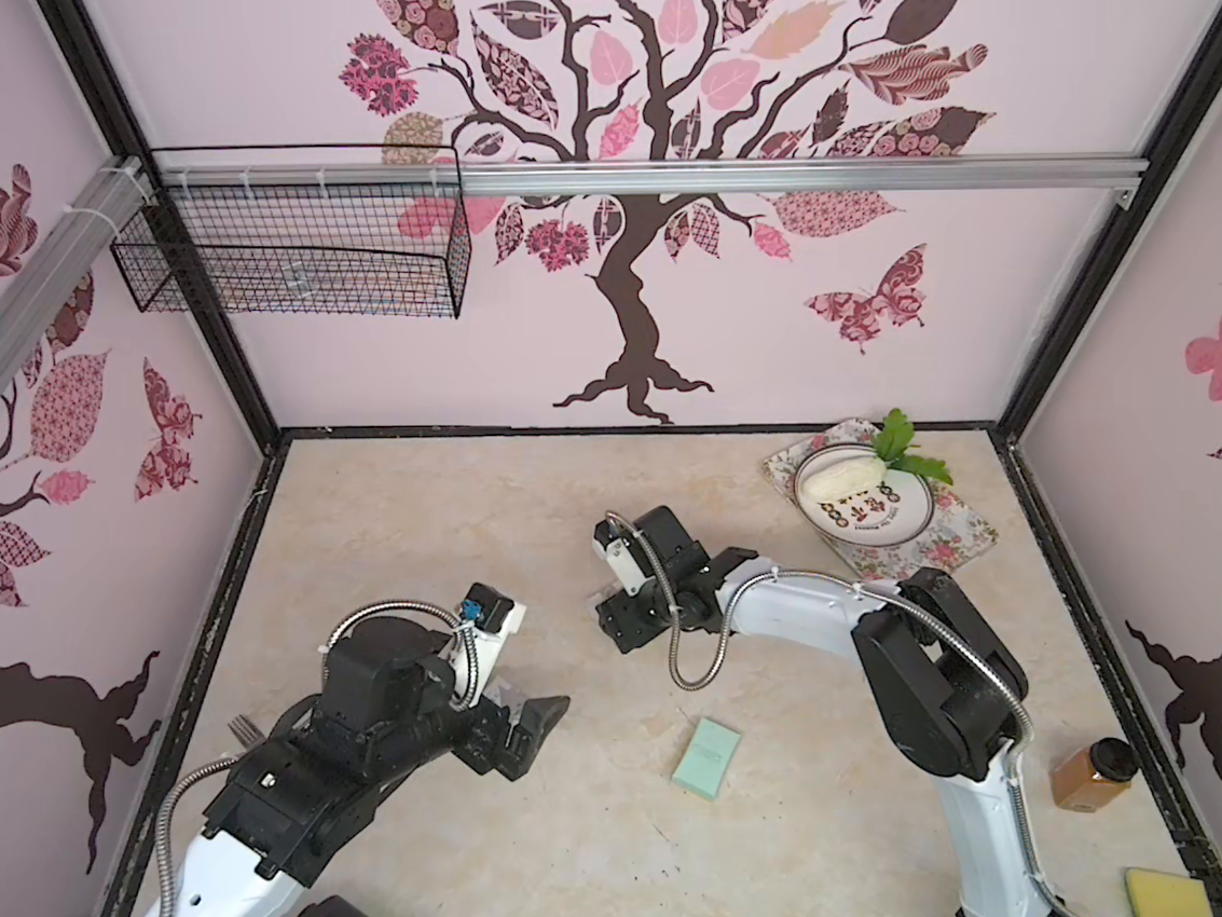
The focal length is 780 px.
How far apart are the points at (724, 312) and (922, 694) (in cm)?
71.5
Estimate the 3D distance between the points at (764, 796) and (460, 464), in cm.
64.8
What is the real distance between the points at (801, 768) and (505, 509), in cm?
53.6
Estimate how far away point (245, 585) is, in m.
1.05
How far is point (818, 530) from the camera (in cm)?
108.4
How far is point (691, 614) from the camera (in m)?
0.75
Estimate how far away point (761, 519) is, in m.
1.14
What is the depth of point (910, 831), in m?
0.85
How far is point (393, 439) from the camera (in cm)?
124.0
